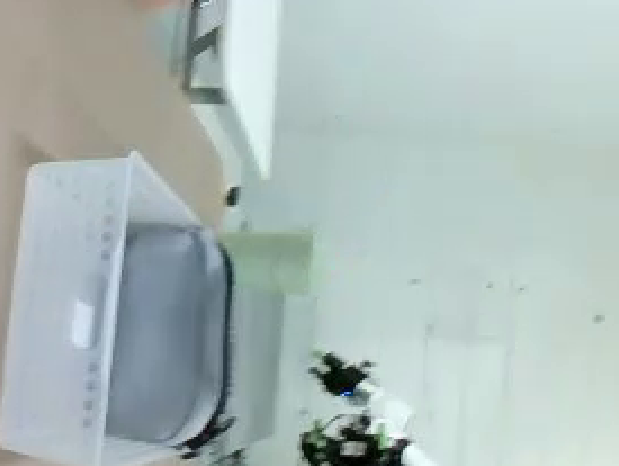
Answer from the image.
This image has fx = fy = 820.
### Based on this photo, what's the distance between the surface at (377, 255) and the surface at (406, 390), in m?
around 0.575 m

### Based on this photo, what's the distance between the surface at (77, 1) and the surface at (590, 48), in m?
around 2.713 m

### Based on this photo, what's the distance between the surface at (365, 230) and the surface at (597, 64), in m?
around 1.188 m

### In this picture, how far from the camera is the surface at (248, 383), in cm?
around 219.4 cm

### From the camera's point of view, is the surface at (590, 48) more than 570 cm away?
no

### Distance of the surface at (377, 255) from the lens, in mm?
around 3443 mm

